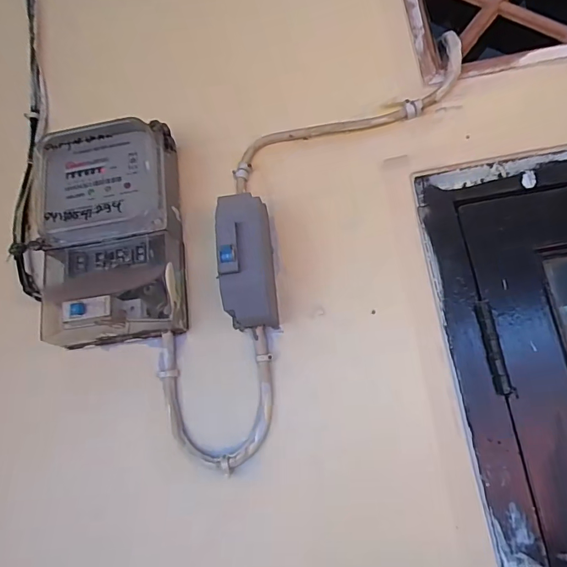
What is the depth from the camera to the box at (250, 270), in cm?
40.4
